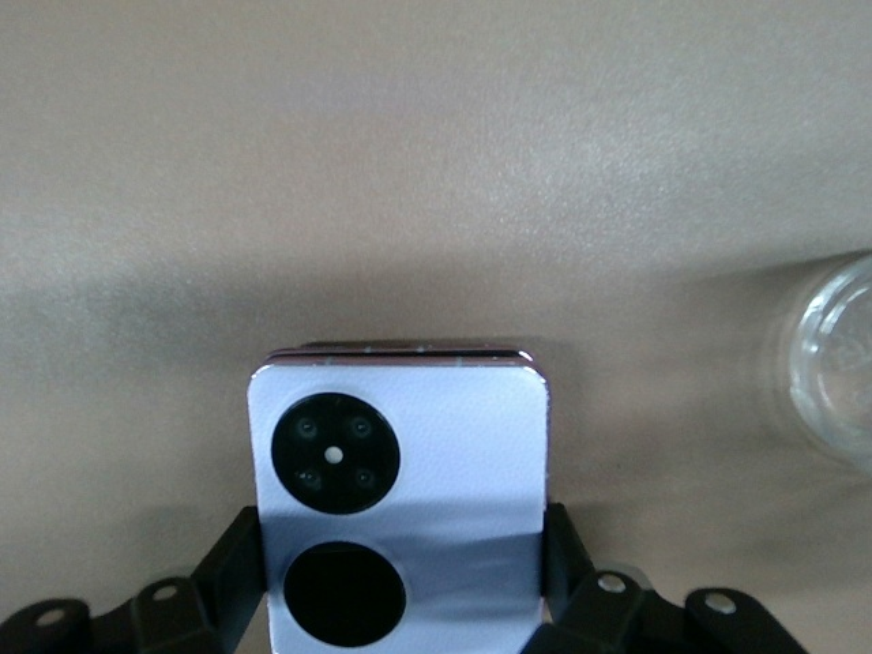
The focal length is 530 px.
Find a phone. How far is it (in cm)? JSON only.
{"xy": [401, 453], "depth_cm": 12.5}
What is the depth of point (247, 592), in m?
0.131
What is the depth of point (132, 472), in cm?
15.2
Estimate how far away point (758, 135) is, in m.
0.137
